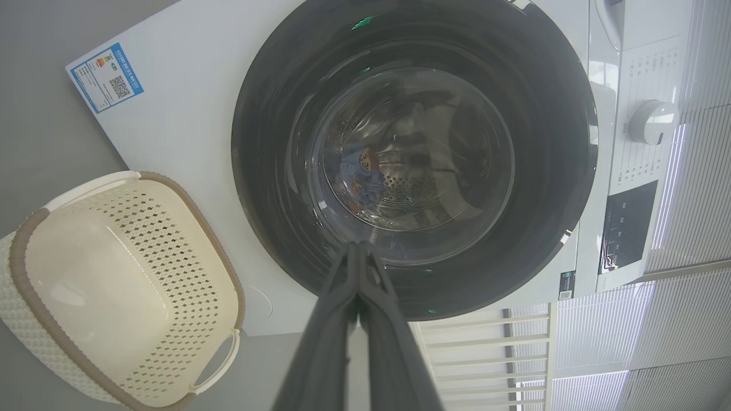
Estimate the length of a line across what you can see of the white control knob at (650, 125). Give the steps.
Physical size ≈ 5.2 cm
Opposite edges: (647, 144), (656, 100)
Size in the image = √((656 − 647)² + (144 − 100)²) = 45 px
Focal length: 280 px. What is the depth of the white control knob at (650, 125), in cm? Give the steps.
Distance = focal length × physical size / size in the image = 280 × 5.2 / 45 = 32.4 cm
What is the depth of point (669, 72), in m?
0.301
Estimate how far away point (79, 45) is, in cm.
39.0
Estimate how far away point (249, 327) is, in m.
0.592
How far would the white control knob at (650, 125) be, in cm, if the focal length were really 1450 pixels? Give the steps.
Distance = focal length × physical size / size in the image = 1450 × 5.2 / 45 = 167.6 cm
